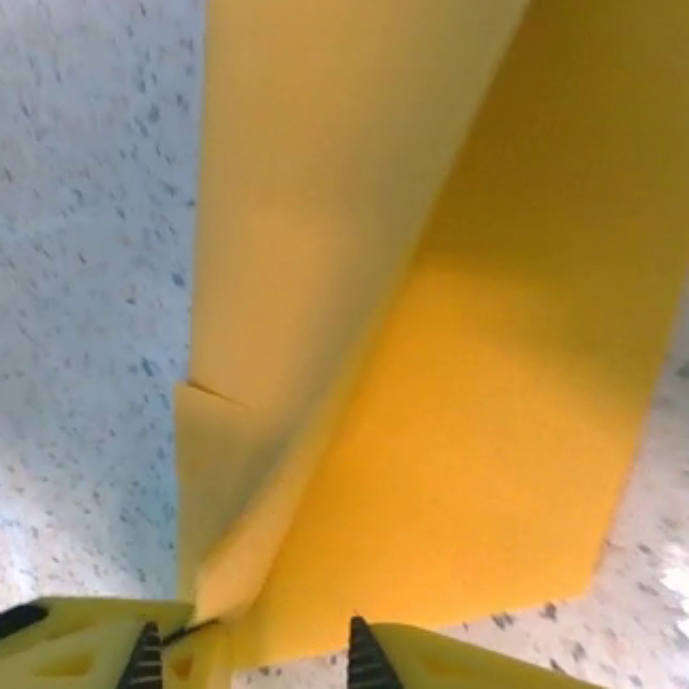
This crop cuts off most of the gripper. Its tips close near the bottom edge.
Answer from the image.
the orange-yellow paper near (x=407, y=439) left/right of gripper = right
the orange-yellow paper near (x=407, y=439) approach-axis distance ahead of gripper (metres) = 0.054
